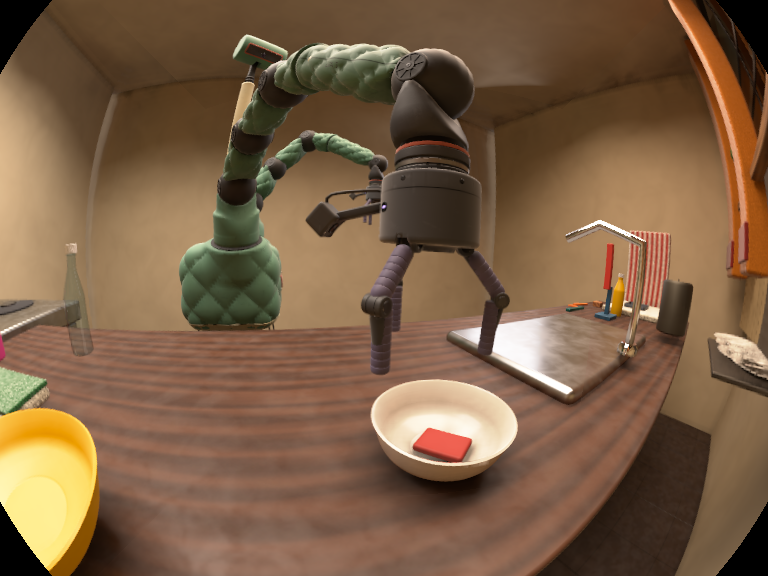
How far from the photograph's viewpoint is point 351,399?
1.167 feet

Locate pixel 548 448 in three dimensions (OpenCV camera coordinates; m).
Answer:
(0.196, 0.191, 0.232)

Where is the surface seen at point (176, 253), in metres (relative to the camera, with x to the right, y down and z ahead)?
(-2.010, -0.334, 2.003)

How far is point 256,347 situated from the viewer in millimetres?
508

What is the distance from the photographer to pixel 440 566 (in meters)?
0.11

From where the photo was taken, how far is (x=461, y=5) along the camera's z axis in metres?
1.04

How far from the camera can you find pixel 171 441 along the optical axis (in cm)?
19.6

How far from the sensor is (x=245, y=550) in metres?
0.11

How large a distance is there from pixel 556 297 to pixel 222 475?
9.814ft

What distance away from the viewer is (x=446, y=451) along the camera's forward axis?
0.23 m

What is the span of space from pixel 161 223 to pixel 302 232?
1492 millimetres

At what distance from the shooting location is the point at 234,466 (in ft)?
0.64

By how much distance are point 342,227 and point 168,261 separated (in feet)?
6.02

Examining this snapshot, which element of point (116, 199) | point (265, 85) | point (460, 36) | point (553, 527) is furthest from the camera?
point (116, 199)

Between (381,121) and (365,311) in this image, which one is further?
(381,121)

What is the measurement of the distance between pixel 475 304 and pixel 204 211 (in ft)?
11.20

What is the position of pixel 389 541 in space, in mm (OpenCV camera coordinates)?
(4, 196, 138)

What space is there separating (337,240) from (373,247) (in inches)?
15.58

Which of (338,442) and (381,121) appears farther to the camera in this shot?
(381,121)

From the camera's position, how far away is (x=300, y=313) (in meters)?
2.59

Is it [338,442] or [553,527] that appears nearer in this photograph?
[553,527]

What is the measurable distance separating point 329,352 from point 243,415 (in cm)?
25.3

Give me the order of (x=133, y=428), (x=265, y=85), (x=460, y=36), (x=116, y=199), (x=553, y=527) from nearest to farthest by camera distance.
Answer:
(x=553, y=527) < (x=133, y=428) < (x=265, y=85) < (x=460, y=36) < (x=116, y=199)
